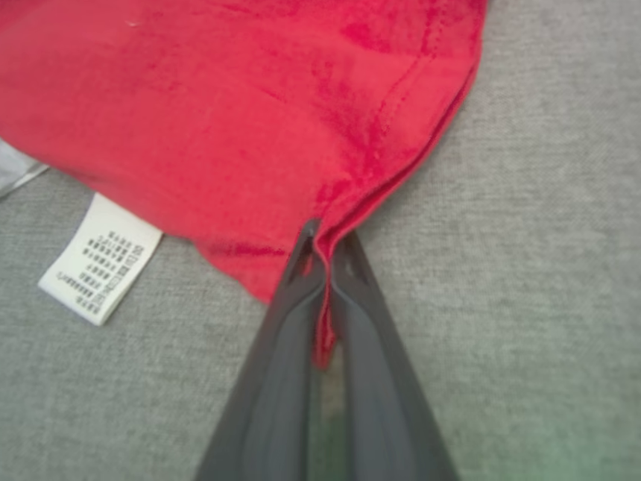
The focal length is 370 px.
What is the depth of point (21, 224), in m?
0.105
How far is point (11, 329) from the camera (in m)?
0.091
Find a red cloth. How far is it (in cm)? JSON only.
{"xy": [229, 77], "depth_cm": 11.7}
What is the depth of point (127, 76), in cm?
11.7
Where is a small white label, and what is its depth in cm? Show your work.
Location: (92, 273)
Edge pixels: (69, 307), (130, 213)
Apparent size = √((130 − 69)² + (307 − 213)²) = 112 px
Actual size ≈ 2.8 cm
Distance = focal length × actual size / apparent size = 370 × 2.8 / 112 = 9.2 cm
